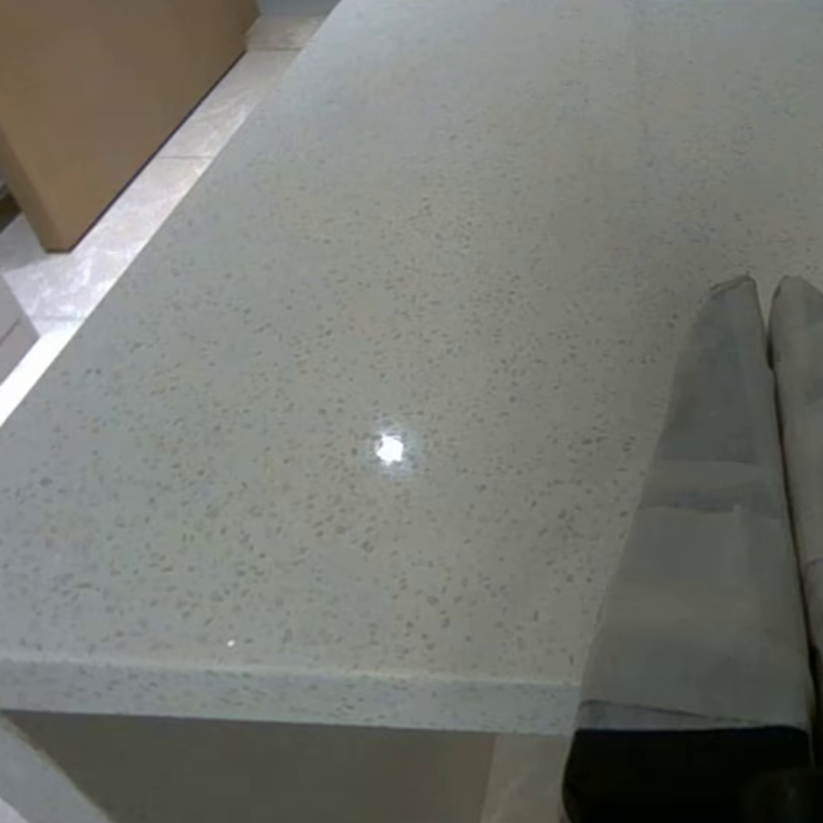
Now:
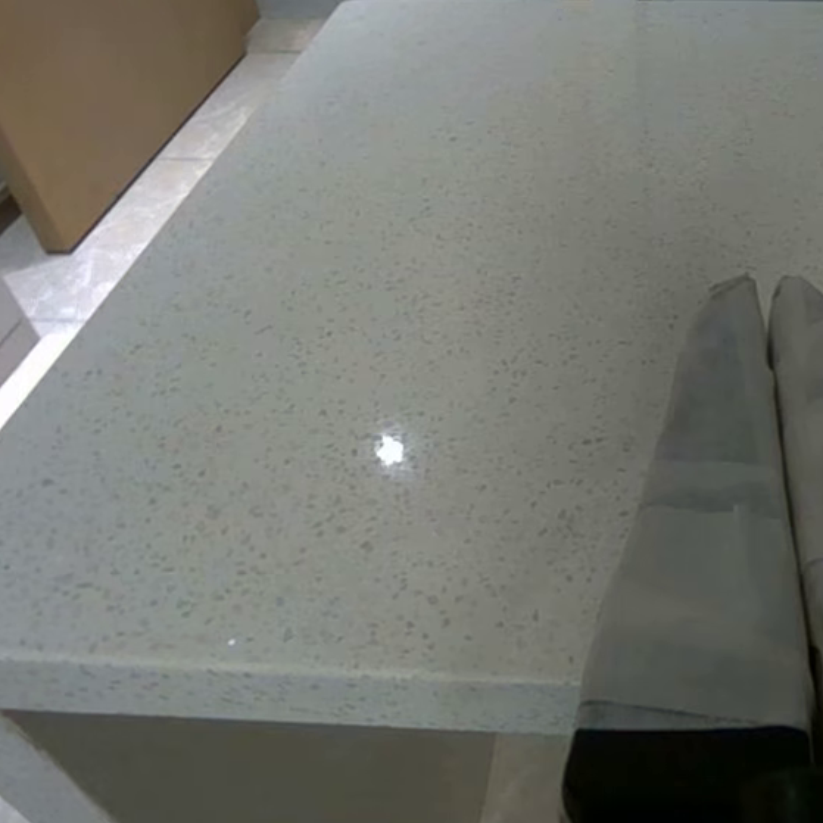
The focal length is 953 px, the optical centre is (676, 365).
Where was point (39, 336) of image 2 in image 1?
[38, 334]
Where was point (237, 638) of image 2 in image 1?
[236, 638]
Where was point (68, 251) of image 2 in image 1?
[67, 249]
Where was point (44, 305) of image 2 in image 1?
[44, 303]
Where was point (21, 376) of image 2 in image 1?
[20, 374]
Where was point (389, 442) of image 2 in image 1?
[388, 441]
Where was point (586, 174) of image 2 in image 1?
[586, 173]
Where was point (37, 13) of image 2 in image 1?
[36, 11]
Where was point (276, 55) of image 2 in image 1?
[275, 52]
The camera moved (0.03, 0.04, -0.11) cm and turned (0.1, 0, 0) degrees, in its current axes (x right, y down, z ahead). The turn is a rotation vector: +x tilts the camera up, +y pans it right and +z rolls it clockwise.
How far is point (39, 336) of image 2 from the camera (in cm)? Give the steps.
Same point in image 1: (38, 334)
Lens distortion: too large to triangulate
Estimated depth: about 192.3 cm
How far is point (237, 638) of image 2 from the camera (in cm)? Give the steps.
Same point in image 1: (236, 638)
Lens distortion: small
Without the rotation = (236, 638) rotated by (-0.1, 0, 0) degrees = (236, 640)
Disparity in y = 640 - 638 = 2 px, too small to triangulate
Estimated depth: about 34.6 cm
